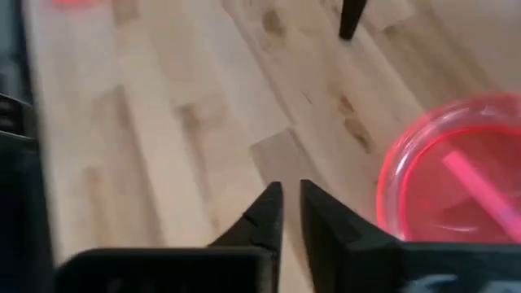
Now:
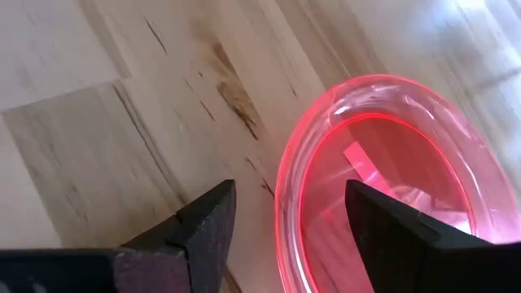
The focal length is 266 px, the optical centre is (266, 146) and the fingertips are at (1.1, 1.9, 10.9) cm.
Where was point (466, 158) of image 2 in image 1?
out of view
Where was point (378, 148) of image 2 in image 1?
[481, 156]
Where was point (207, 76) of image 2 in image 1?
[337, 117]
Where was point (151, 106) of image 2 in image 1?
[308, 139]
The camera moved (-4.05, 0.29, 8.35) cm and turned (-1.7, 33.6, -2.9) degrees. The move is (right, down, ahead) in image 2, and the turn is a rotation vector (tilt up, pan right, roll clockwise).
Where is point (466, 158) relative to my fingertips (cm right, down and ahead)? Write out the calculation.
Match in image 1: out of view, so can't triangulate
Depth by eye ≈ 16.6 cm
Right of the camera = (x − centre x) × depth ÷ focal length = (466 − 266) × 16.6 ÷ 266 = 12.5 cm
Down from the camera = (y − centre y) × depth ÷ focal length = (158 − 146) × 16.6 ÷ 266 = 0.7 cm
From the fingertips = (right, down, depth) − fingertips = (12.5, 0.7, 16.6) − (1.1, 1.9, 10.9) = (11.4, -1.2, 5.7) cm
Between the fingers? no
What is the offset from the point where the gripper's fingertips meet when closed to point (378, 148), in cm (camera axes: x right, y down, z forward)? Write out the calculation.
Match in image 1: (481, 156)
Lens distortion: small
Corrected for the turn = (481, 156) rotated by (1.7, -33.6, 2.9) degrees = (290, 152)
Shift in x = 290 − 378 = -88 px
Pixels from centre = 290 − 266 = 24 px
Depth = (focal length × move right − pixels from centre × move ahead) ÷ shift = (266 × (-4.05) − 24 × 8.35) ÷ (-88) = (-1077.3 − 200.4) ÷ (-88) = -1277.7 ÷ (-88) = 14.5 cm
Right of the camera = (x − centre x) × depth ÷ focal length = (378 − 266) × 14.5 ÷ 266 = 6.1 cm
Down from the camera = (y − centre y) × depth ÷ focal length = (148 − 146) × 14.5 ÷ 266 = 0.1 cm
From the fingertips = (right, down, depth) − fingertips = (6.1, 0.1, 14.5) − (1.1, 1.9, 10.9) = (5.0, -1.8, 3.6) cm
Between the fingers? no
